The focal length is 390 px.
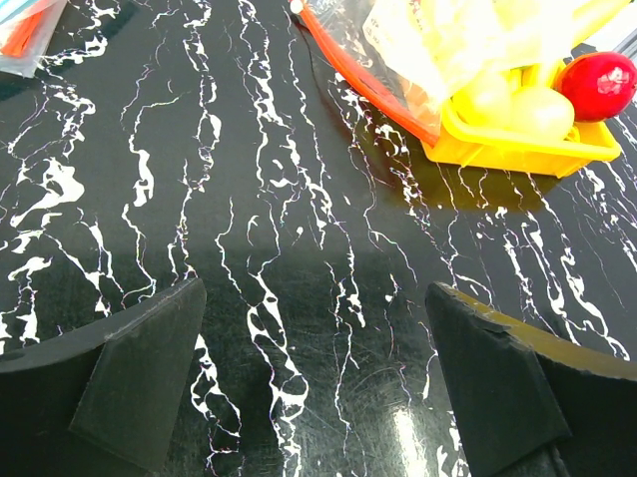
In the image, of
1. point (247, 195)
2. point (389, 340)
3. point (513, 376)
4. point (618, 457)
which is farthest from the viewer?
point (247, 195)

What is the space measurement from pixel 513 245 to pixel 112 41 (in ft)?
1.42

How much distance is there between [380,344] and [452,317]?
0.611ft

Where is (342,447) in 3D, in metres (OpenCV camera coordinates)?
(0.016, 0.135, 0.247)

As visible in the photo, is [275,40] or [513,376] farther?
[275,40]

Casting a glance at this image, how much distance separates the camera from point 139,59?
13.78 inches

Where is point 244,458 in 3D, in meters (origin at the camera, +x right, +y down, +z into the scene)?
(-0.044, 0.130, 0.226)

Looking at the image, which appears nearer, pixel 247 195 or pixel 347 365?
pixel 347 365

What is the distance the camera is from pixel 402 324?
307 mm

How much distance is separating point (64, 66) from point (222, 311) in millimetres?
245

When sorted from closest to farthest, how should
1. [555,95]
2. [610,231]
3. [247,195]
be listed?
[247,195] < [555,95] < [610,231]

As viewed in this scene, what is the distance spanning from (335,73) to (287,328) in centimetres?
30.2

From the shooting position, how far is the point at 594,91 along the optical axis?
41.6 centimetres

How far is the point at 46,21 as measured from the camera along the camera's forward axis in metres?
0.33

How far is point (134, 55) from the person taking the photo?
35.0 centimetres

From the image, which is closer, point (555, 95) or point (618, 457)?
point (618, 457)

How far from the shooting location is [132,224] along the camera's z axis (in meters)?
0.27

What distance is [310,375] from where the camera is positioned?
0.864ft

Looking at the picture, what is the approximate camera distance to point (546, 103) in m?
0.41

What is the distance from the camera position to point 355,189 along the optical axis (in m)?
0.36

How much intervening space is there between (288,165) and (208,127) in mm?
76

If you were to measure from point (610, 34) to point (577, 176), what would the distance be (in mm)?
465

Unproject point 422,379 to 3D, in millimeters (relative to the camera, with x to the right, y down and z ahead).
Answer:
(78, 106, 290)
